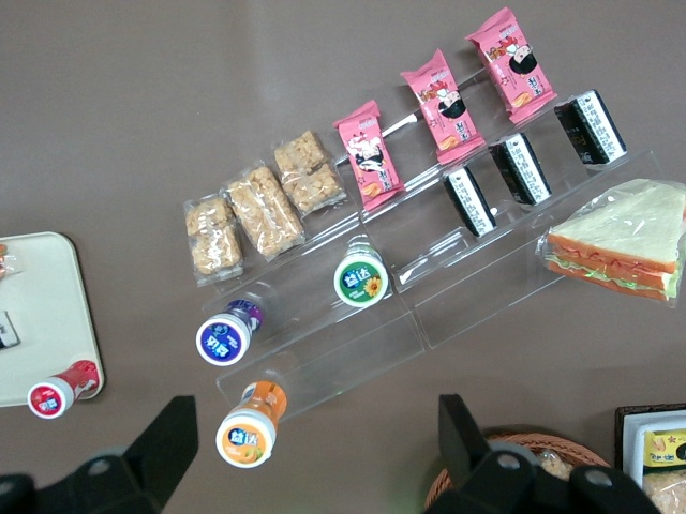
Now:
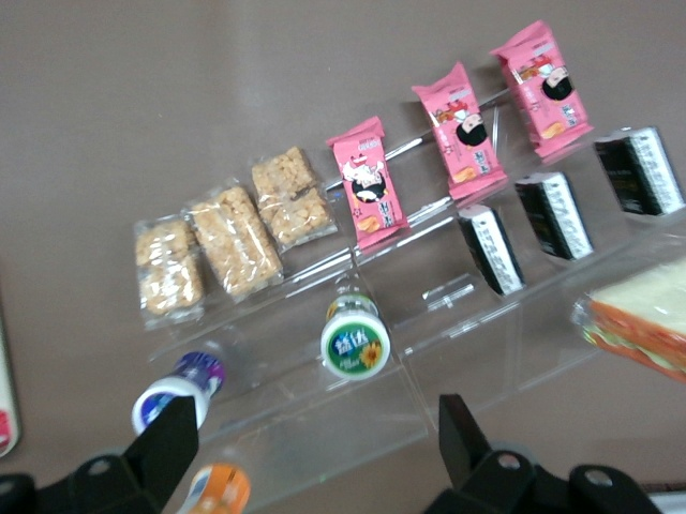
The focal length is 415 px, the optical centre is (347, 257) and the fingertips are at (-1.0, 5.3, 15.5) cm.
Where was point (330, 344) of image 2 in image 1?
[341, 279]
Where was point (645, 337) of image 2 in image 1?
[587, 258]
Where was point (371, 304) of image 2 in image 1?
[375, 252]
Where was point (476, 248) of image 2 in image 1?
[455, 200]
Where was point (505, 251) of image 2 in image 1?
[477, 200]
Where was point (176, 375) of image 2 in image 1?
[225, 313]
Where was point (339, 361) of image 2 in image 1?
[348, 292]
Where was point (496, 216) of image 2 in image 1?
[468, 172]
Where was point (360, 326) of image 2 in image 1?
[363, 264]
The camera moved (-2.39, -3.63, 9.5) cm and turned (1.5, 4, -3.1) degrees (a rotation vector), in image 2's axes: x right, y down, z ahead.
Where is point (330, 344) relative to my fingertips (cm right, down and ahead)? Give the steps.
Match in image 1: (341, 279)
Lens distortion: small
Without the rotation = (341, 279) rotated by (-1.5, -4, 3.1) degrees = (310, 289)
Parallax in y = 289 - 344 = -55 px
Pixels from centre = 289 - 257 = 32 px
Depth = (focal length * move down - pixels from centre * move ahead) / parallax = (415 * (-3.63) - 32 * 9.5) / (-55) = (-1506.45 - 304) / (-55) = -1810.45 / (-55) = 32.9 cm
Right of the camera = (x - centre x) * depth / focal length = (330 - 347) * 32.9 / 415 = -1.3 cm
Down from the camera = (y - centre y) * depth / focal length = (344 - 257) * 32.9 / 415 = 6.9 cm
Offset = (right, down, depth) - fingertips = (-1.3, 6.9, 32.9) - (-1.0, 5.3, 15.5) = (-0.3, 1.6, 17.4) cm
Is that point where the fingertips would close? no
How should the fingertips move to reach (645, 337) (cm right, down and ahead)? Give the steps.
Match in image 1: (587, 258)
Lens distortion: small
Without the rotation = (587, 258) rotated by (-1.5, -4, 3.1) degrees = (549, 280)
Parallax in x = 549 - 645 = -96 px
Pixels from centre = 549 - 347 = 202 px
Depth = (focal length * move right - pixels from centre * move ahead) / parallax = (415 * (-2.39) - 202 * 9.5) / (-96) = (-991.85 - 1919) / (-96) = -2910.85 / (-96) = 30.3 cm
Right of the camera ~ 22.1 cm
Down from the camera ~ 6.0 cm
Offset = (right, down, depth) - fingertips = (22.1, 6.0, 30.3) - (-1.0, 5.3, 15.5) = (23.1, 0.7, 14.8) cm
Is that point where the fingertips would close? no
